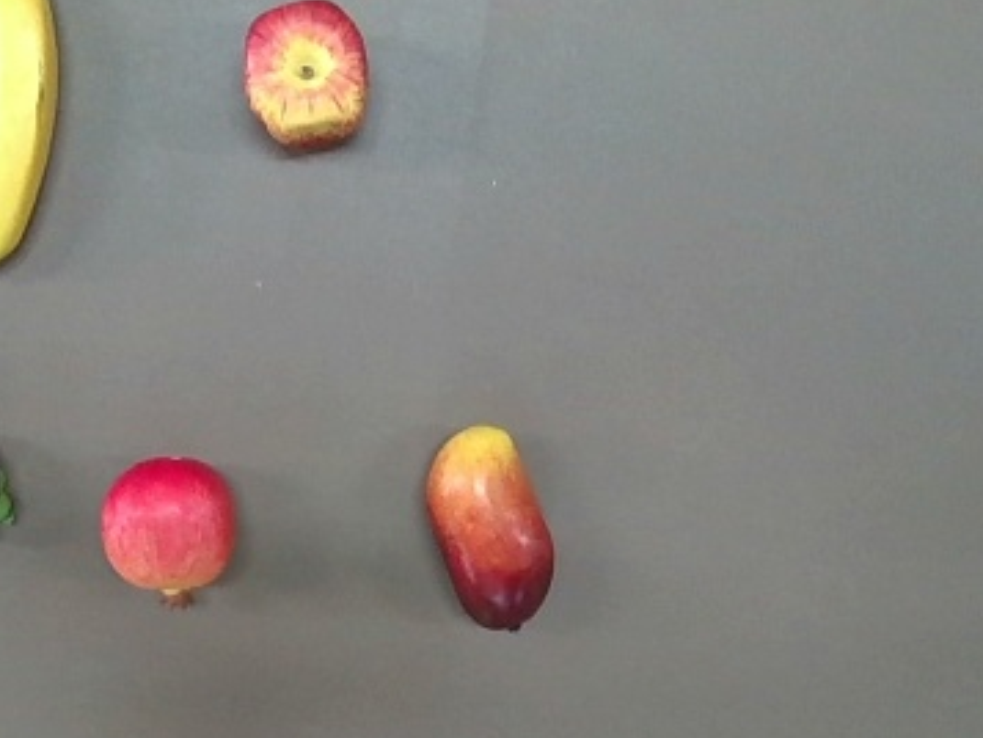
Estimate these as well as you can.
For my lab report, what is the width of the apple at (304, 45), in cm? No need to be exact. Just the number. 6
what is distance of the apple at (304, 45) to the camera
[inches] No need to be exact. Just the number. 21
